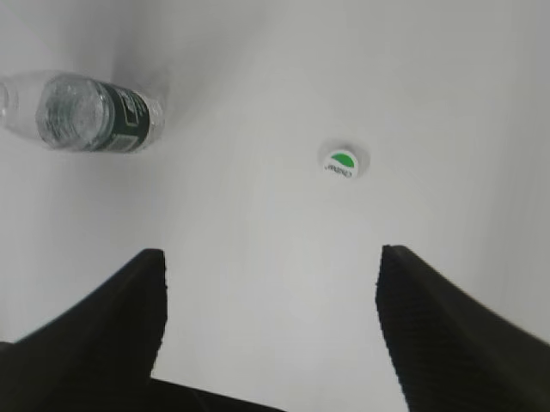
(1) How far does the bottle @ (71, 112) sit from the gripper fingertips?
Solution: 22.0 cm.
